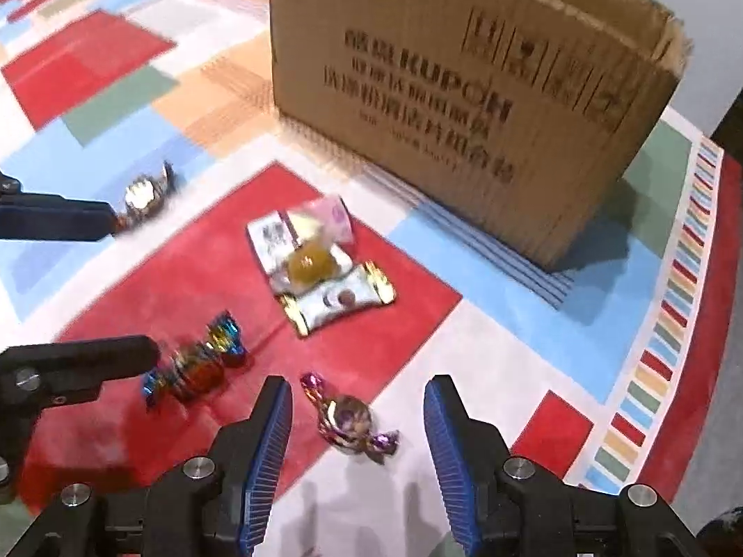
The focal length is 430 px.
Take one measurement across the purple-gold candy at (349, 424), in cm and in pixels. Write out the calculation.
Real size ≈ 5.6 cm
Edges: (301, 390), (392, 456)
Size in pixels = sqrt((392 - 301)^2 + (456 - 390)^2) = 112 px
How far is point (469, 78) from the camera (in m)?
0.192
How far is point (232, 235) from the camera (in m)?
0.257
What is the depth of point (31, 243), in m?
0.245
